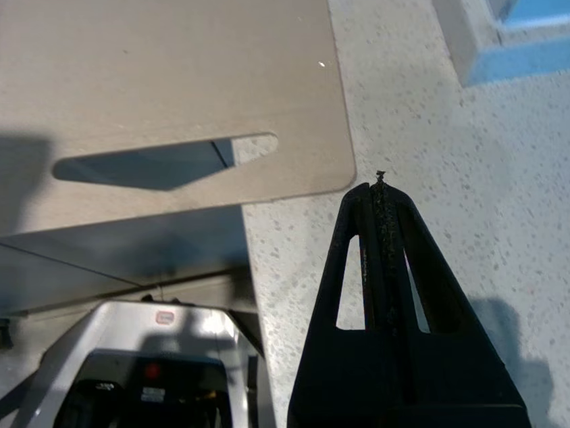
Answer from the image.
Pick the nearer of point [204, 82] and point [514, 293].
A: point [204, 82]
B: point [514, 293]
B
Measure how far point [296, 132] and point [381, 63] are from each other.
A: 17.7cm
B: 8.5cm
B
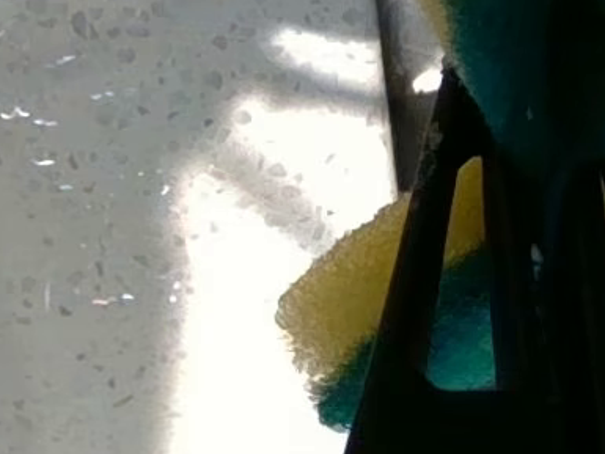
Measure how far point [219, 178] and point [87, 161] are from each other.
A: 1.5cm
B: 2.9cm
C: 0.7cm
B
